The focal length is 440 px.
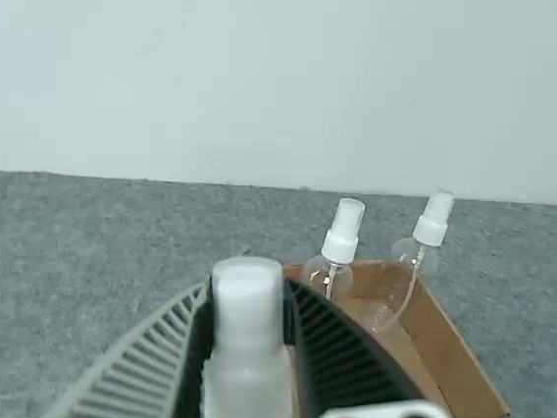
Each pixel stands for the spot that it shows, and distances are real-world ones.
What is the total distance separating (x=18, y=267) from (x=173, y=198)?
0.498 ft

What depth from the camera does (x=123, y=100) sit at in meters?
0.448

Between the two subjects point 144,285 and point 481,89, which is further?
point 481,89

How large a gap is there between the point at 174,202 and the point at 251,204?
80 mm

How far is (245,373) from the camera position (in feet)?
0.397

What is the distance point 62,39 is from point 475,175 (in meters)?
0.495

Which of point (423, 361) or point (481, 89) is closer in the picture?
point (423, 361)

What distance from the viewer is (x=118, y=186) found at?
17.81 inches

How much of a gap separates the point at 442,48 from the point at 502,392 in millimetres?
333

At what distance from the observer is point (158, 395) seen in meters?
0.082

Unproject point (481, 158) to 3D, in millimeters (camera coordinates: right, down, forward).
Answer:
(256, -63, 563)

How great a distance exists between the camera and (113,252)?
38.6 centimetres

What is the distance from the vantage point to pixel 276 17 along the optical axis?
0.426 meters

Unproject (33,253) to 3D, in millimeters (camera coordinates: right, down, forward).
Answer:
(-206, 38, 371)

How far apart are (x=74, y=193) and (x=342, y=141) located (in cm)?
29.5

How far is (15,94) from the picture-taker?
42.6 centimetres

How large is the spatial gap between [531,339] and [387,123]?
10.42 inches

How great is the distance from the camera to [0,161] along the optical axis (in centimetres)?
46.3

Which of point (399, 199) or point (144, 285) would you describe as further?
point (399, 199)

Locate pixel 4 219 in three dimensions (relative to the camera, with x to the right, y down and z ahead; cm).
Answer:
(-24.5, 0.9, 39.4)

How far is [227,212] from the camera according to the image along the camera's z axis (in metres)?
0.450
